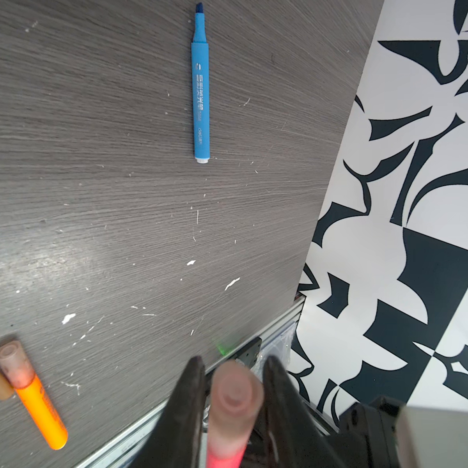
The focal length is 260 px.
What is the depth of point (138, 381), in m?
0.324
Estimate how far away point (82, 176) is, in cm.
19.7
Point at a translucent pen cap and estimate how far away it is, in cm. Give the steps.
Position in the image: (10, 356)
Edges: (4, 344), (26, 386)
Size in pixels = sqrt((26 - 4)^2 + (386 - 344)^2) = 47 px
Physical size ≈ 3.6 cm
Distance from the camera = focal length * physical size / size in pixels = 260 * 3.6 / 47 = 19.9 cm
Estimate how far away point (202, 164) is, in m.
0.281
